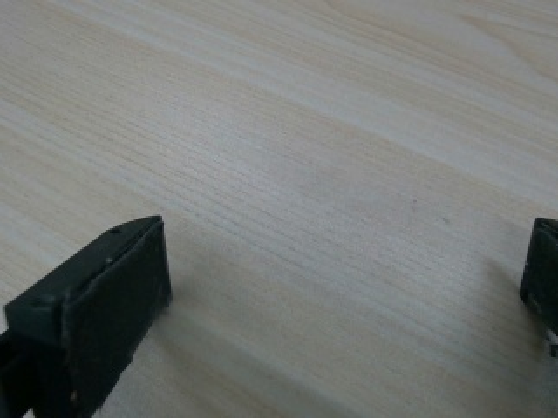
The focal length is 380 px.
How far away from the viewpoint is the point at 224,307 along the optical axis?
0.10m

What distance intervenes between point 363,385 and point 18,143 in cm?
12.8

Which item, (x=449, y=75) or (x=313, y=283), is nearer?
(x=313, y=283)

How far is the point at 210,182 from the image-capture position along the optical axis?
117mm

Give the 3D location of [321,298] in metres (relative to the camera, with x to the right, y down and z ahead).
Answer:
(0.011, 0.024, 0.099)

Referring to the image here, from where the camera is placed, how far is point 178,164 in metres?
0.12

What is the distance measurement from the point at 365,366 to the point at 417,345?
1.4 centimetres

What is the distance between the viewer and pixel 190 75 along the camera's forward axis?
13.8 centimetres

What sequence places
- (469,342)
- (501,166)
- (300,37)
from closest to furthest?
(469,342) → (501,166) → (300,37)

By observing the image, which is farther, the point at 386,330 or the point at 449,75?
the point at 449,75

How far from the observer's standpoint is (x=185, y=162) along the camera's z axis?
12.1 centimetres

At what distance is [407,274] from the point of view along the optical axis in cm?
10.0

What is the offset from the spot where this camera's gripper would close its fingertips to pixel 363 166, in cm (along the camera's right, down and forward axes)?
(0.8, -2.0, 0.5)

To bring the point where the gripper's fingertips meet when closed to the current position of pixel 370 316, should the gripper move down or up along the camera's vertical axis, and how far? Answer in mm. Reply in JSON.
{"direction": "down", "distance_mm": 21}

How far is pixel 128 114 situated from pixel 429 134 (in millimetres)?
100

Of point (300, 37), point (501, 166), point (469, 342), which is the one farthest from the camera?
point (300, 37)

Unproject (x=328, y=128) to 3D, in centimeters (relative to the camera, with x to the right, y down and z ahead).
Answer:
(1.7, -2.7, 12.3)

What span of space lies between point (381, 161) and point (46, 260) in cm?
10.0

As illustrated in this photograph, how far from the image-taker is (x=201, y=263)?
0.11 metres

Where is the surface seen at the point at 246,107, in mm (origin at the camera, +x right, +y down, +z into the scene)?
(-11, -35, 130)

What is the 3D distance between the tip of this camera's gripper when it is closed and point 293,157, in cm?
2.8

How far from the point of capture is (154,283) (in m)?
0.08

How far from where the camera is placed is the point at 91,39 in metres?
0.15

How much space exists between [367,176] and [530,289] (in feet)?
0.17

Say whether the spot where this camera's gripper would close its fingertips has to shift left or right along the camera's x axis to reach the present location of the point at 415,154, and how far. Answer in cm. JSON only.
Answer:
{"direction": "right", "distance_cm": 2.5}

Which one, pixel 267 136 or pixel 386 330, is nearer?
pixel 386 330

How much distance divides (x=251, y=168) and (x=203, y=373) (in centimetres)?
5.9
